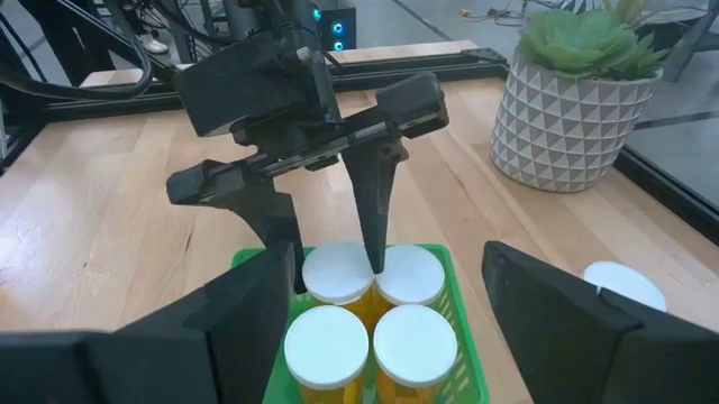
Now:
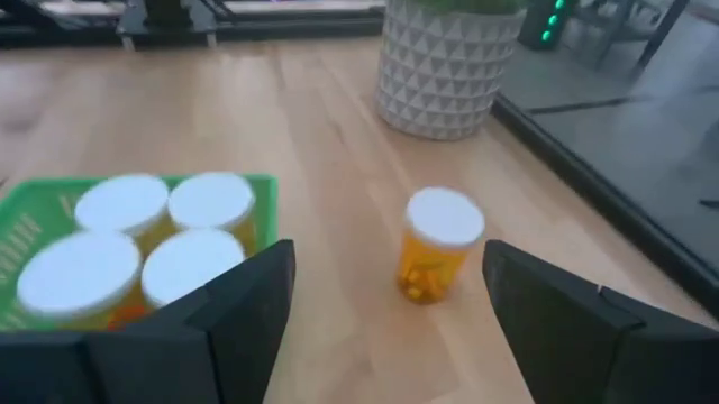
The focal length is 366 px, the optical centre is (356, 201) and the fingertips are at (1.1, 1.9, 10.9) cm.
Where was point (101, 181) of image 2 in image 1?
[311, 250]
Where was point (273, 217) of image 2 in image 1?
[456, 288]
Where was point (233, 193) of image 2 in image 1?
[428, 268]
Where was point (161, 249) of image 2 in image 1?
[382, 325]
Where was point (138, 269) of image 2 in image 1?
[370, 345]
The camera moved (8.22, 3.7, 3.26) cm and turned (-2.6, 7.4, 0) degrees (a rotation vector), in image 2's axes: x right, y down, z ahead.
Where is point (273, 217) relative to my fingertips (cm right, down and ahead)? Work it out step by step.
Match in image 1: (456, 288)
Lens distortion: small
With the camera's turn undone = (456, 288) rotated by (2.6, -7.4, 0) degrees = (406, 269)
Shift in x = 406 − 273 = 133 px
Pixels from centre = 406 − 356 = 50 px
Depth = (focal length × move right − pixels from centre × move ahead) ÷ shift = (366 × 8.22 − 50 × 3.26) ÷ 133 = (3008.52 − 163) ÷ 133 = 2845.52 ÷ 133 = 21.4 cm
Right of the camera = (x − centre x) × depth ÷ focal length = (273 − 356) × 21.4 ÷ 366 = -4.9 cm
Down from the camera = (y − centre y) × depth ÷ focal length = (217 − 201) × 21.4 ÷ 366 = 0.9 cm
From the fingertips = (right, down, depth) − fingertips = (-4.9, 0.9, 21.4) − (1.1, 1.9, 10.9) = (-6.0, -1.0, 10.5) cm
Between the fingers? no
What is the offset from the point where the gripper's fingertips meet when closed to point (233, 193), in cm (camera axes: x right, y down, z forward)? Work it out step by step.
Match in image 1: (428, 268)
Lens distortion: small
With the camera's turn undone = (428, 268) rotated by (2.6, -7.4, 0) degrees = (380, 250)
Shift in x = 380 − 233 = 147 px
Pixels from centre = 380 − 356 = 24 px
Depth = (focal length × move right − pixels from centre × move ahead) ÷ shift = (366 × 8.22 − 24 × 3.26) ÷ 147 = (3008.52 − 78.24) ÷ 147 = 2930.28 ÷ 147 = 19.9 cm
Right of the camera = (x − centre x) × depth ÷ focal length = (233 − 356) × 19.9 ÷ 366 = -6.7 cm
Down from the camera = (y − centre y) × depth ÷ focal length = (193 − 201) × 19.9 ÷ 366 = -0.4 cm
From the fingertips = (right, down, depth) − fingertips = (-6.7, -0.4, 19.9) − (1.1, 1.9, 10.9) = (-7.8, -2.3, 9.0) cm
Between the fingers? no
